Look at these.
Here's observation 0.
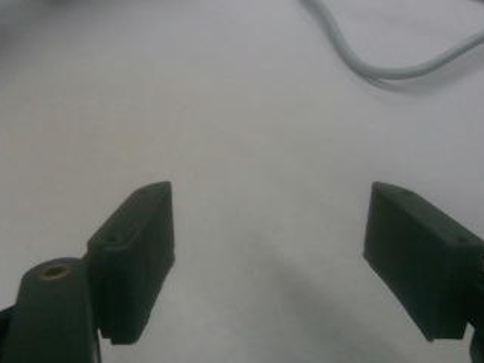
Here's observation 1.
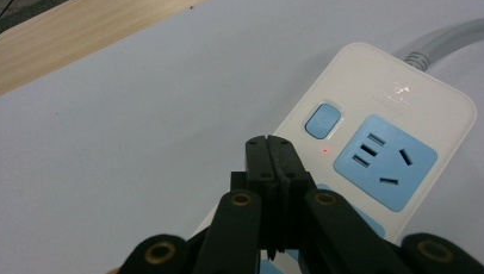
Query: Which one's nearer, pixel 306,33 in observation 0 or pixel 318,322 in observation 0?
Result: pixel 318,322 in observation 0
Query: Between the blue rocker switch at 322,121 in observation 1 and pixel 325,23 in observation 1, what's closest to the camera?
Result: the blue rocker switch at 322,121 in observation 1
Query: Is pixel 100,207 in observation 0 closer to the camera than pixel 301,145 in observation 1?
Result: no
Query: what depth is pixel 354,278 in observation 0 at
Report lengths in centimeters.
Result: 15.4 cm
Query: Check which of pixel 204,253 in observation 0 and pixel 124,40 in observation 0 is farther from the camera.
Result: pixel 124,40 in observation 0
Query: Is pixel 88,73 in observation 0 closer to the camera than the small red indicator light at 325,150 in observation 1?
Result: no
